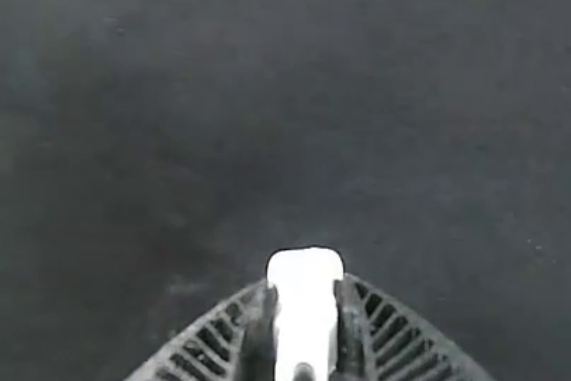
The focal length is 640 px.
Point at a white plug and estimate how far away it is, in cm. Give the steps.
Pixel: (301, 274)
Edge pixels: (272, 328), (336, 325)
Apparent span = √((336 − 272)² + (328 − 325)²) = 64 px
Real span ≈ 1.2 cm
Distance = focal length × real span / apparent span = 640 × 1.2 / 64 = 12.0 cm
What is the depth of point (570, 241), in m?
0.222
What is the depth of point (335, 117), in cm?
22.5
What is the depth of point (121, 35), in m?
0.225
